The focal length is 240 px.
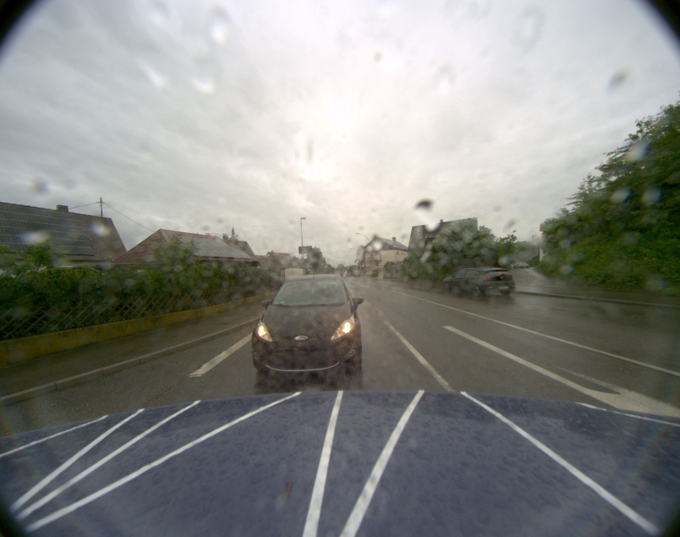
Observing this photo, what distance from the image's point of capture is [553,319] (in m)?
7.03

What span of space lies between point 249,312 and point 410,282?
19368 millimetres

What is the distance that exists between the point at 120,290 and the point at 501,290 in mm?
13171

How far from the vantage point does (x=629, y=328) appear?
238 inches

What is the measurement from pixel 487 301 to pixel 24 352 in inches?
556

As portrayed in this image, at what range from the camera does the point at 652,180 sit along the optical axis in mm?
10679

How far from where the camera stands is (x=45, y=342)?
484 cm

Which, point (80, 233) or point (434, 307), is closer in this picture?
point (434, 307)

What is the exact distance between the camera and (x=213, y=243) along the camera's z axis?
19621 mm

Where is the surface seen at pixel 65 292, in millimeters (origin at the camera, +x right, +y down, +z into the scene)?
(-6111, 480, 5292)

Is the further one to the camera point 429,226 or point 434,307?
point 429,226

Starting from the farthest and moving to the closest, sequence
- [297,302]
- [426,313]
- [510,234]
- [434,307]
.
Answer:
[510,234] → [434,307] → [426,313] → [297,302]

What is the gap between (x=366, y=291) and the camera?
18.2 m

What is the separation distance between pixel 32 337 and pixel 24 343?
16 centimetres

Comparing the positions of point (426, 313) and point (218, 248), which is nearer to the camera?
point (426, 313)

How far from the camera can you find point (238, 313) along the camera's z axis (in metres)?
9.70

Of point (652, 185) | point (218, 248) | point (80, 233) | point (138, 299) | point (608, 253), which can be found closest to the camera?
point (138, 299)

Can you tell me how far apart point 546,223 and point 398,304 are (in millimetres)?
24904

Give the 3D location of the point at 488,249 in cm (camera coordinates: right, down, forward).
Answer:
(1267, -184, 2060)

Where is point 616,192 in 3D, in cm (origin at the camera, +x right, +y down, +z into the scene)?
(1424, -407, 1236)

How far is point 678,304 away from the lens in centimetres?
800

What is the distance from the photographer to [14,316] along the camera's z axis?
4.51 meters

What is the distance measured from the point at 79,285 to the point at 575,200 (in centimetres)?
2738
